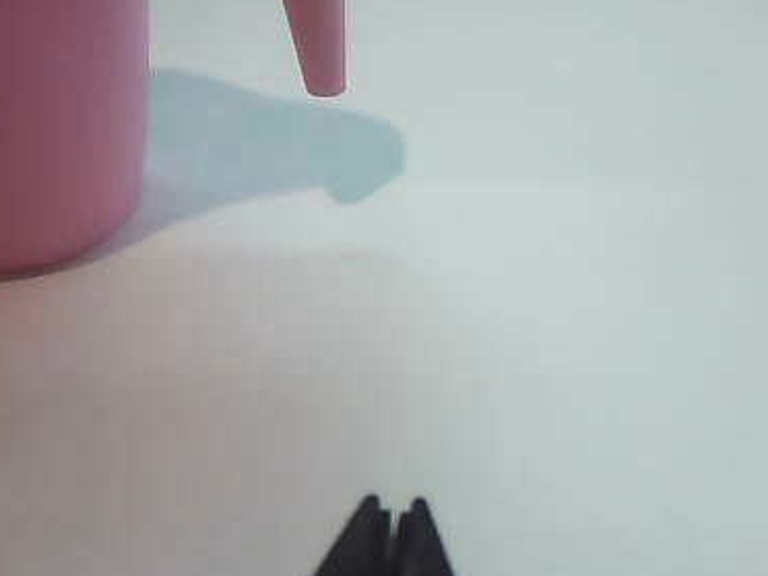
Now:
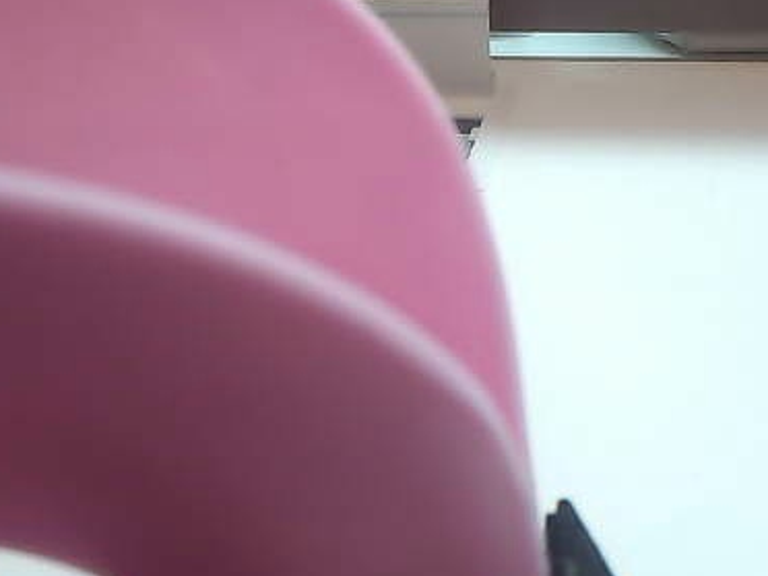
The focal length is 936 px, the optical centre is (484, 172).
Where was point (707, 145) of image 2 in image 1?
out of view
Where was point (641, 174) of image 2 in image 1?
out of view
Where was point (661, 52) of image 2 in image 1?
out of view
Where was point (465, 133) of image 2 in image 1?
out of view
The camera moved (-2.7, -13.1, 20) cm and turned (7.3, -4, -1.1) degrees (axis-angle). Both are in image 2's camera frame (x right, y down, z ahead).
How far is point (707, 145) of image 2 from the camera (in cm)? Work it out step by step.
In image 1: out of view, so can't triangulate
Estimated depth ≈ 49.1 cm
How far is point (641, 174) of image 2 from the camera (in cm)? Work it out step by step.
In image 1: out of view, so can't triangulate
Estimated depth ≈ 46.9 cm
